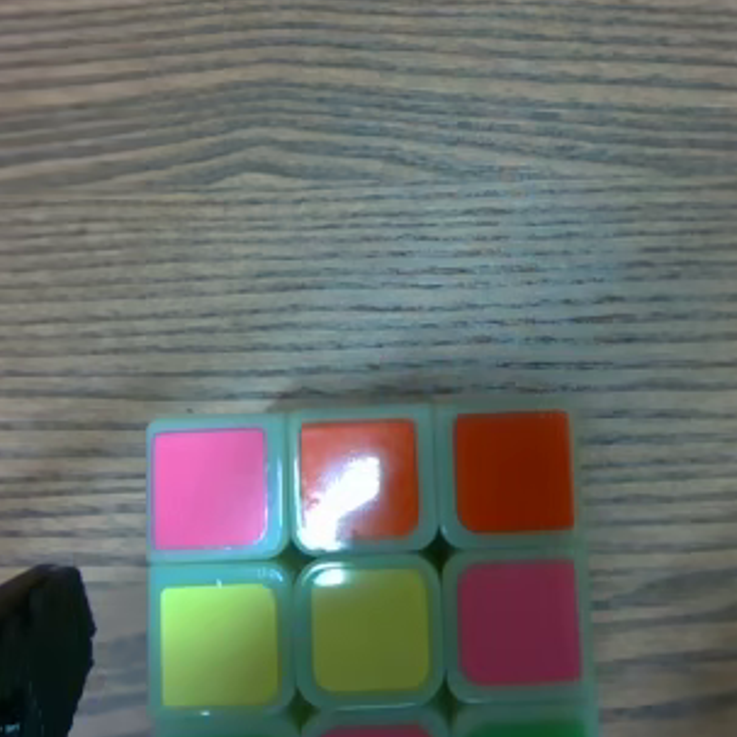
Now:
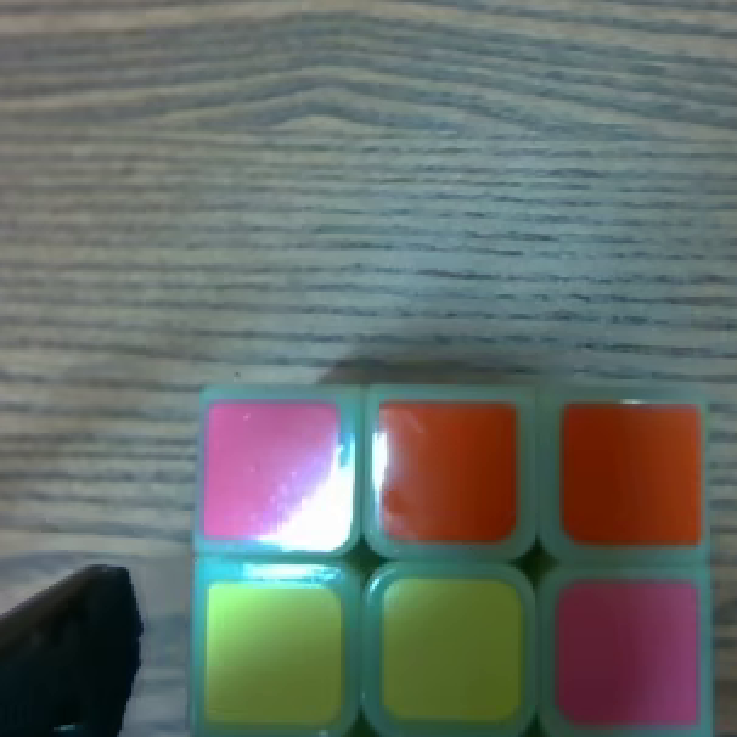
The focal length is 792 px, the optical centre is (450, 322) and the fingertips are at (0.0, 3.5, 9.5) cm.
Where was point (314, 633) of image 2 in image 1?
[253, 625]
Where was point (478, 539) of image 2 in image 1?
[387, 535]
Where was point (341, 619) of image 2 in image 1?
[276, 611]
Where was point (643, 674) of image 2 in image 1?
[532, 641]
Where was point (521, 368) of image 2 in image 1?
[445, 389]
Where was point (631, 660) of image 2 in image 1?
[521, 628]
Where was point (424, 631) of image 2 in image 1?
[346, 616]
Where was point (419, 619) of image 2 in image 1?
[342, 606]
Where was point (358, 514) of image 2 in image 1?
[286, 521]
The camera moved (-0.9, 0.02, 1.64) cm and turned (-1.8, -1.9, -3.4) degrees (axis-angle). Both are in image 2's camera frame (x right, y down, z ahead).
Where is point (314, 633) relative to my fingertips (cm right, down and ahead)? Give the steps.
Same point in image 1: (253, 625)
Lens distortion: small
With the camera's turn undone = (253, 625) rotated by (1.8, 1.9, 3.4) degrees = (266, 583)
Disparity in y = 583 - 633 = -50 px
Pixels from centre = 583 - 322 = 261 px
Depth = (focal length × move down - pixels from centre × move ahead) / disparity = (792 × 0.02 - 261 × 1.64) / (-50) = (15.84 - 428.04) / (-50) = -412.2 / (-50) = 8.2 cm
Right of the camera = (x - centre x) × depth / focal length = (314 - 450) × 8.2 / 792 = -1.4 cm
Down from the camera = (y - centre y) × depth / focal length = (633 - 322) × 8.2 / 792 = 3.2 cm
Offset = (right, down, depth) - fingertips = (-1.4, 3.2, 8.2) - (0.0, 3.5, 9.5) = (-1.4, -0.3, -1.3) cm
Would the fingertips close on that exact spot? yes
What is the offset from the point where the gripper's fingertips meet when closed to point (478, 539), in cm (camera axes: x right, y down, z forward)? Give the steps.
Same point in image 1: (387, 535)
Lens distortion: small
With the camera's turn undone = (387, 535) rotated by (1.8, 1.9, 3.4) degrees = (402, 505)
Disparity in x = 402 - 478 = -76 px
Pixels from centre = 402 - 450 = -48 px
Depth = (focal length × move right - pixels from centre × move ahead) / disparity = (792 × (-0.9) - (-48) × 1.64) / (-76) = (-712.8 - (-78.72)) / (-76) = -634.08 / (-76) = 8.3 cm
Right of the camera = (x - centre x) × depth / focal length = (478 - 450) × 8.3 / 792 = 0.3 cm
Down from the camera = (y - centre y) × depth / focal length = (539 - 322) × 8.3 / 792 = 2.3 cm
Offset = (right, down, depth) - fingertips = (0.3, 2.3, 8.3) - (0.0, 3.5, 9.5) = (0.3, -1.2, -1.2) cm
Would the fingertips close on that exact spot? maybe
